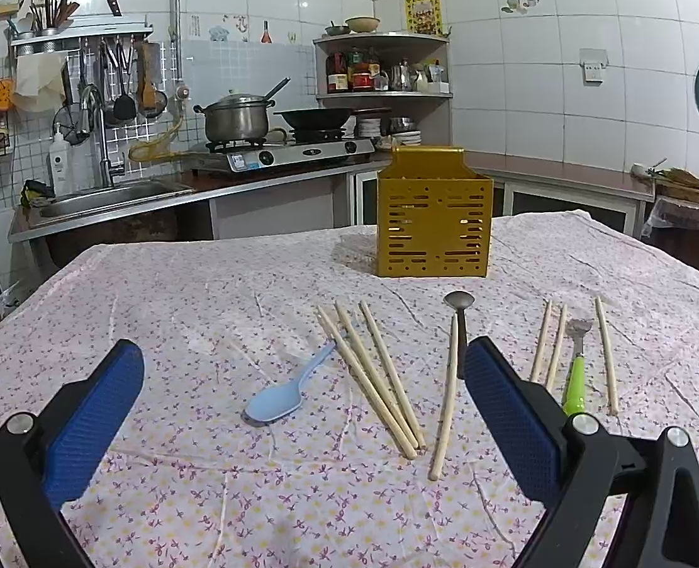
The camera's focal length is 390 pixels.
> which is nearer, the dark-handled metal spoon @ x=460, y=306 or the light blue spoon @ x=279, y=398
Looks like the light blue spoon.
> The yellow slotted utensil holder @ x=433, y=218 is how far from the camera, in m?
Estimated at 0.490 m.
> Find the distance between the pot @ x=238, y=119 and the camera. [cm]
It's about 127.8 cm away.
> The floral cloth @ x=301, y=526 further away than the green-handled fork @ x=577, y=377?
no
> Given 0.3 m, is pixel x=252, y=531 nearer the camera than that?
yes
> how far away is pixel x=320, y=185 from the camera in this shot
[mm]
Its depth is about 1490 mm.
